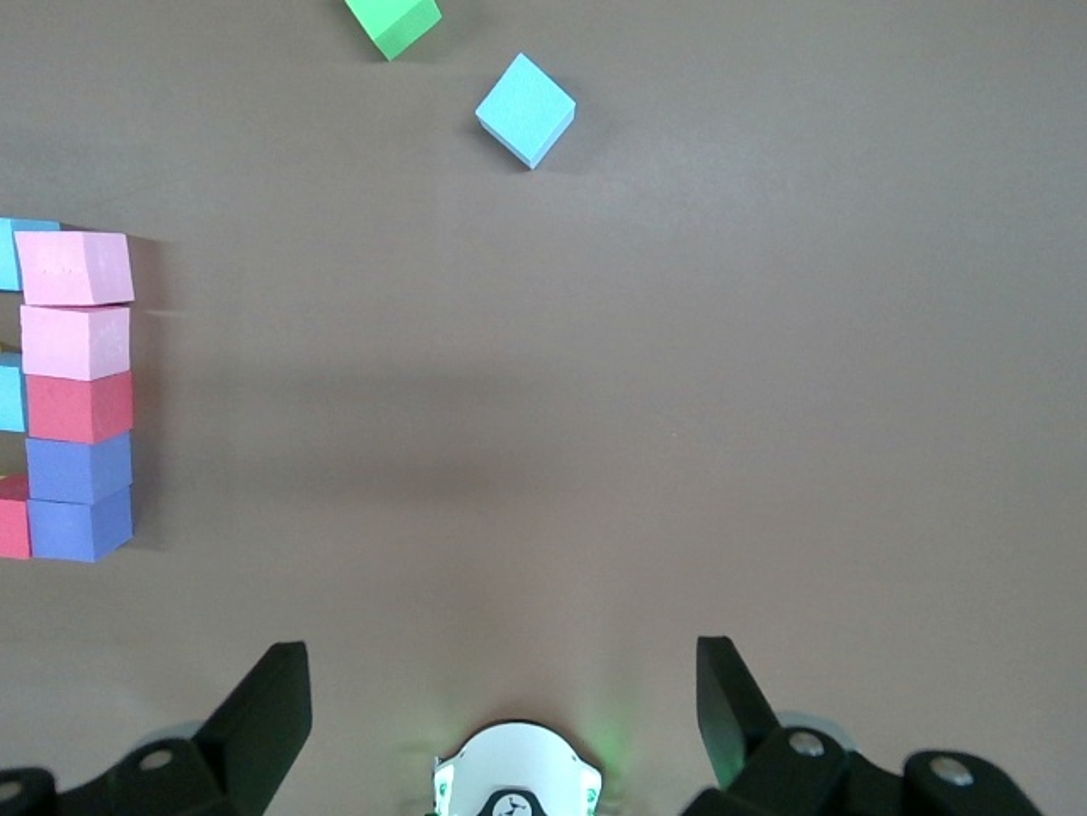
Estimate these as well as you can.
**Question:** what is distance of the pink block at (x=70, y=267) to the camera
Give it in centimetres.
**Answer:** 56.5

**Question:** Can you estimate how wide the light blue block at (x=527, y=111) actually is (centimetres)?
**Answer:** 6.5

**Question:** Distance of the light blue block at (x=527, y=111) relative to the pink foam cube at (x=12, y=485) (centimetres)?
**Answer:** 61.0

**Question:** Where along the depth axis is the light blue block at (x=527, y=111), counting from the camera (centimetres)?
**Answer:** 53.7

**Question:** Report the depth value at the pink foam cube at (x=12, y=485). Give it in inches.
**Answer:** 25.2

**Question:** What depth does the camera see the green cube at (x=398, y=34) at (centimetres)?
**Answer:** 54.4

